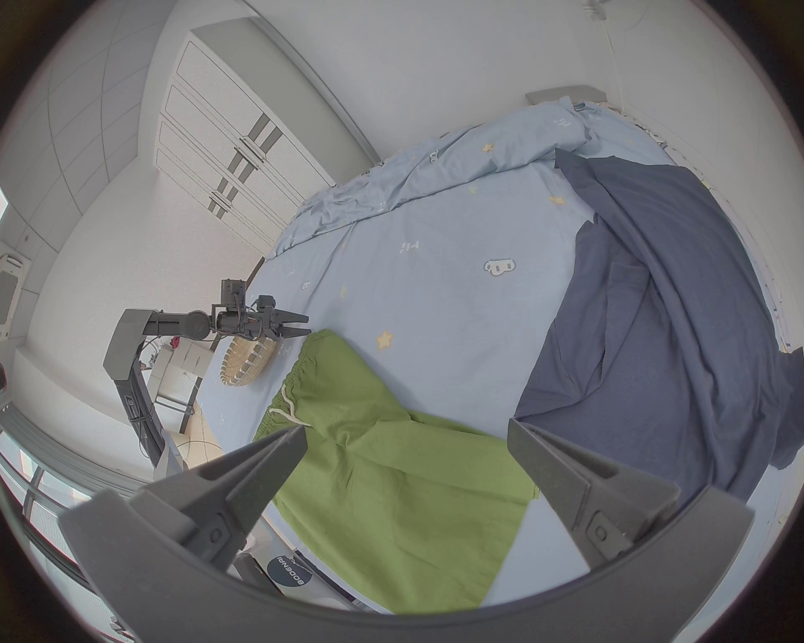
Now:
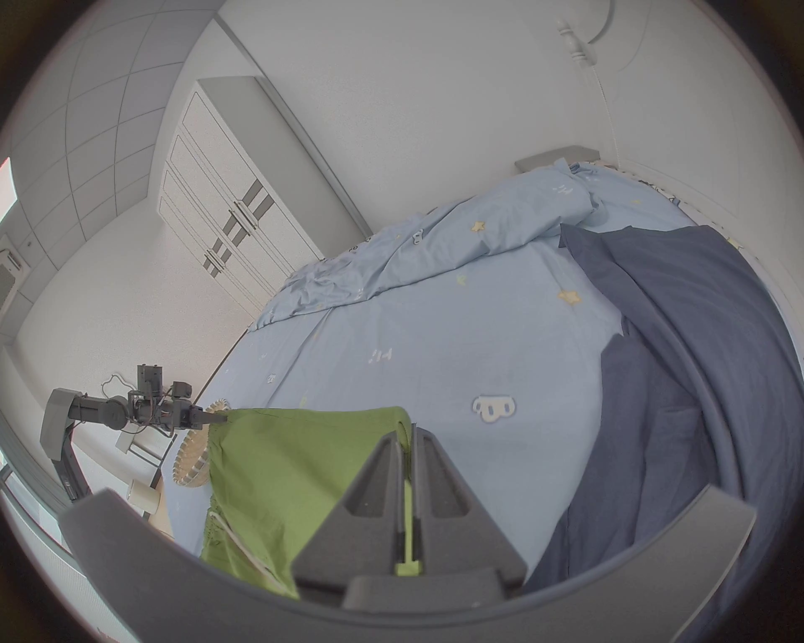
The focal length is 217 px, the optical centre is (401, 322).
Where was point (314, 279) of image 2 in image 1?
[333, 200]
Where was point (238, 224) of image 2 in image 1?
[244, 159]
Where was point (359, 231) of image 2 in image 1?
[368, 160]
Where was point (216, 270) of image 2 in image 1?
[222, 210]
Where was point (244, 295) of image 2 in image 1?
[253, 232]
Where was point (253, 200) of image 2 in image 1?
[259, 135]
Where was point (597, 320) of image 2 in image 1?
[576, 215]
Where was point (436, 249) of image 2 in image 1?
[451, 166]
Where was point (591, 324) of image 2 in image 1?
[571, 218]
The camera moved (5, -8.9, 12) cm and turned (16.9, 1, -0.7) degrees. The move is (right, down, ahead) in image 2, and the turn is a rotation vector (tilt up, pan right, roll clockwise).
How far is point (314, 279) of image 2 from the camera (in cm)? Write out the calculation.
Same point in image 1: (333, 200)
Lens distortion: too large to triangulate
Depth ≈ 83.3 cm
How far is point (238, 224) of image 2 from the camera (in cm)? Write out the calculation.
Same point in image 1: (244, 159)
Lens distortion: too large to triangulate
Depth ≈ 124.3 cm
